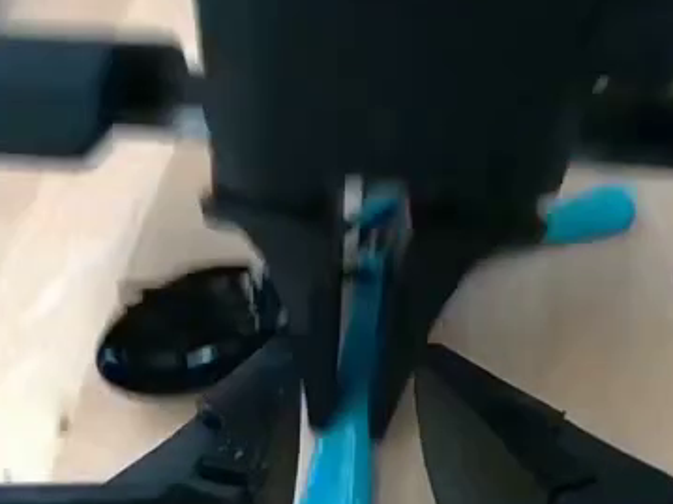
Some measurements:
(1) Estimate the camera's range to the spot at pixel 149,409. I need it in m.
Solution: approximately 0.179 meters
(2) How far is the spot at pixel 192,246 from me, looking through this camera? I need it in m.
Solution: approximately 0.208 meters
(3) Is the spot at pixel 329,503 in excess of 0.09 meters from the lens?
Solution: yes
